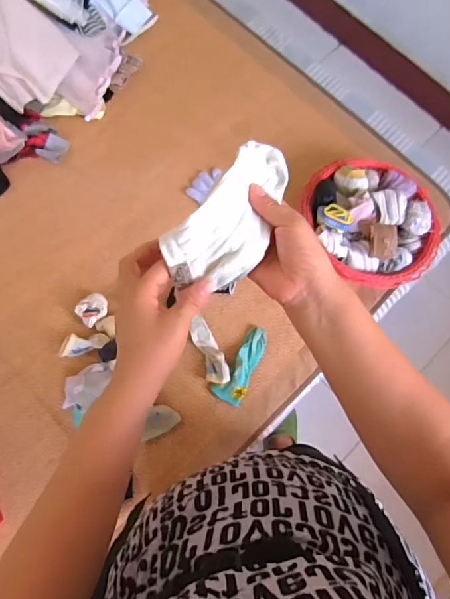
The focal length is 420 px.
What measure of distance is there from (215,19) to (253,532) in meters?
1.10

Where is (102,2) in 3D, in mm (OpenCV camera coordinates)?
(-293, -714, 970)

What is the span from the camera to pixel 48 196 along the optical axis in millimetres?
947

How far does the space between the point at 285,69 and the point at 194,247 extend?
80.7 cm

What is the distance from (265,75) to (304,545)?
0.97 meters

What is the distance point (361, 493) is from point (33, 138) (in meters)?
0.93

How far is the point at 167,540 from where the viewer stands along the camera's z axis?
0.39 meters

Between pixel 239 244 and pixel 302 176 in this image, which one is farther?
pixel 302 176

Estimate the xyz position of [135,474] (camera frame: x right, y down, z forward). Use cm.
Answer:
(-16.9, 32.7, 81.5)

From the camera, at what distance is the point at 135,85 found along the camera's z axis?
0.99 metres

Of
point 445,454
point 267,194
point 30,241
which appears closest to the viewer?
point 445,454

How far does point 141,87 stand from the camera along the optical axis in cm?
99.2

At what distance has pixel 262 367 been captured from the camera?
878 millimetres

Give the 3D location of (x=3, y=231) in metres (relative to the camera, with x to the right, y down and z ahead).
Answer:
(-0.505, -0.158, 0.949)

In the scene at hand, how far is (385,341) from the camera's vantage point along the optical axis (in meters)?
0.37

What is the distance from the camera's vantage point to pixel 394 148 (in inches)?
39.36

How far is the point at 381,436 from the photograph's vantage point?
0.37m

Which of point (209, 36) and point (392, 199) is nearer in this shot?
point (392, 199)

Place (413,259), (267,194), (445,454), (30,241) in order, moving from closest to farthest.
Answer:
(445,454), (267,194), (413,259), (30,241)

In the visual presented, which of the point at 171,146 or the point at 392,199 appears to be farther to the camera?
the point at 171,146

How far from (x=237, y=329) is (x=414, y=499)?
0.56 m

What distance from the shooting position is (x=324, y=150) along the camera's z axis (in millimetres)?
1001

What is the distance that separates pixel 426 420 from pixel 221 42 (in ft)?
3.25
